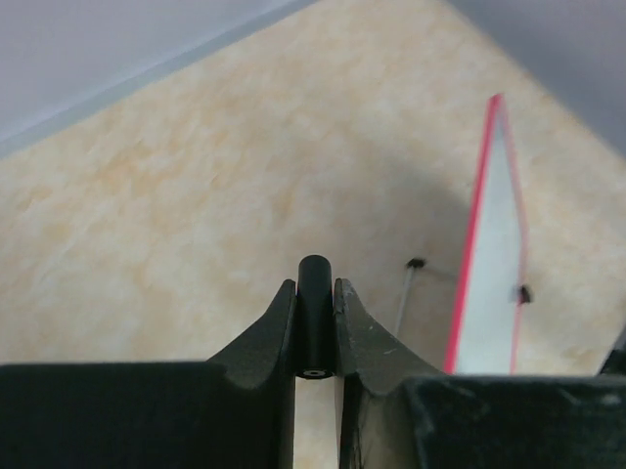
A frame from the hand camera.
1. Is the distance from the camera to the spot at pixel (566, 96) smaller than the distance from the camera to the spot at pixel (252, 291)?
No.
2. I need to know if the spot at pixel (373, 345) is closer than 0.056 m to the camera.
No.
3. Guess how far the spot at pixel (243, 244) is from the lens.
0.525 m.
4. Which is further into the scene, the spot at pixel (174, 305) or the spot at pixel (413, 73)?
The spot at pixel (413, 73).
